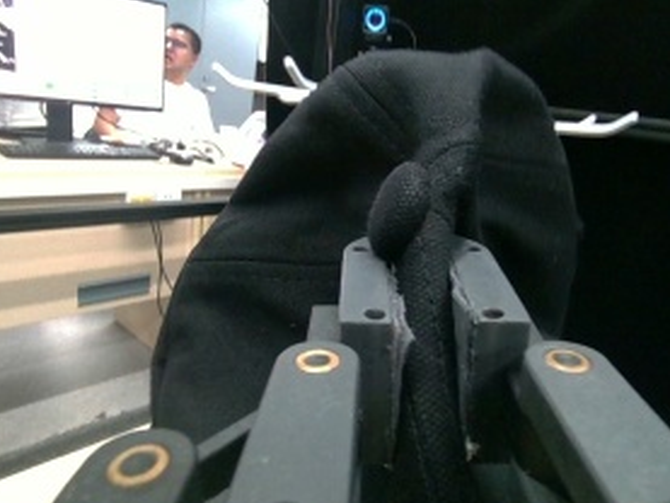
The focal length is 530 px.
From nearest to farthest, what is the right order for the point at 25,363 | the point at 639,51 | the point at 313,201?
the point at 313,201, the point at 639,51, the point at 25,363

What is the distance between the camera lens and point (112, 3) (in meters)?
1.624

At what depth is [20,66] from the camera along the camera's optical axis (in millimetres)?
1522

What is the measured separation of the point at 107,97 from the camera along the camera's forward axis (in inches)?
66.80

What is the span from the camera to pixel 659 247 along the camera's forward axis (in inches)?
40.82

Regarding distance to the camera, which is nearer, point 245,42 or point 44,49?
point 44,49

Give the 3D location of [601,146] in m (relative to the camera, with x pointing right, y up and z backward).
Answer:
(0.570, 0.225, -1.093)

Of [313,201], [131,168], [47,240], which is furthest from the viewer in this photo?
[131,168]

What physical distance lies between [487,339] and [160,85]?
1902mm

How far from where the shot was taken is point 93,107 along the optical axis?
1697 mm

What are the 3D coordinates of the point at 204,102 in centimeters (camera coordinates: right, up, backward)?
(-57.6, 66.1, -235.2)

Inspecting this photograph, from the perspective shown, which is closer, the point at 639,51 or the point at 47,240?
the point at 639,51

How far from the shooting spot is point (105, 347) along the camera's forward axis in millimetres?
1950

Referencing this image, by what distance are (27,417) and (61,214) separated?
73.6 centimetres

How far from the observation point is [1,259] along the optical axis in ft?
4.417

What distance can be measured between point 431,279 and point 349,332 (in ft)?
0.079

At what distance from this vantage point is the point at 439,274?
102 mm

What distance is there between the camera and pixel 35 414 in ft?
5.048

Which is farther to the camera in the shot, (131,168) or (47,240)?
(131,168)

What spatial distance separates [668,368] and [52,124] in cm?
181.2

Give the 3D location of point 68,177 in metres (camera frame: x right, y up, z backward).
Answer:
(-0.682, 0.190, -1.375)

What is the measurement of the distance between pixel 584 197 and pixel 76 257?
1.313 metres

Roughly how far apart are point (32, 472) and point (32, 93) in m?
1.355
